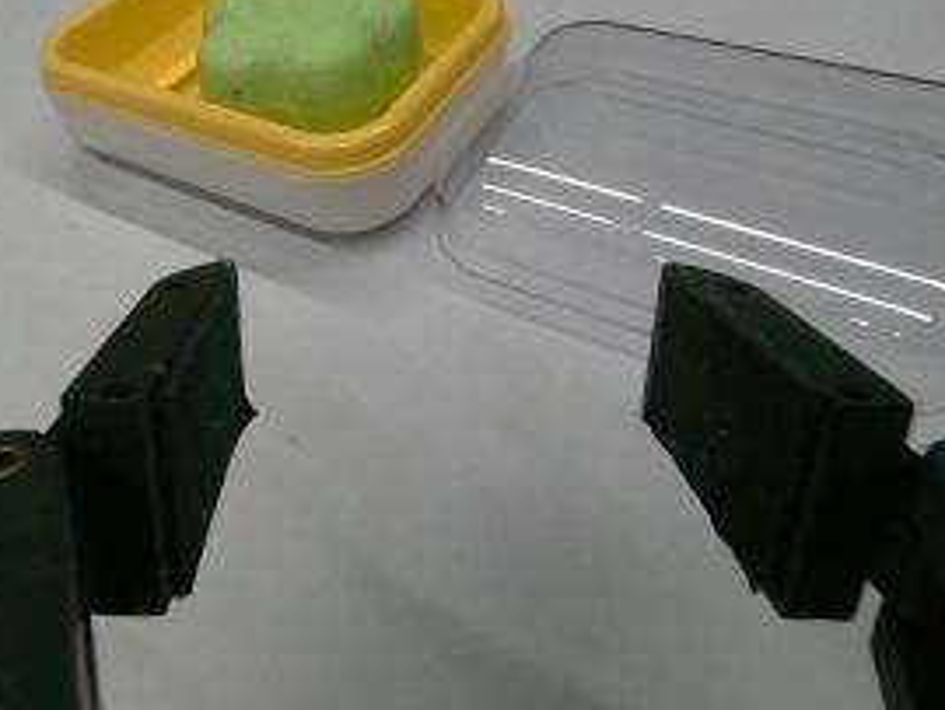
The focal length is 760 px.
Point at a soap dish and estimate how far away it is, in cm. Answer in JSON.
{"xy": [253, 159], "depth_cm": 19.5}
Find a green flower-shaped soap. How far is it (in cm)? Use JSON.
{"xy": [309, 43], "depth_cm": 20.0}
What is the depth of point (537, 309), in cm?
18.9
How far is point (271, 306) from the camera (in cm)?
20.0
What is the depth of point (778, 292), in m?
0.184
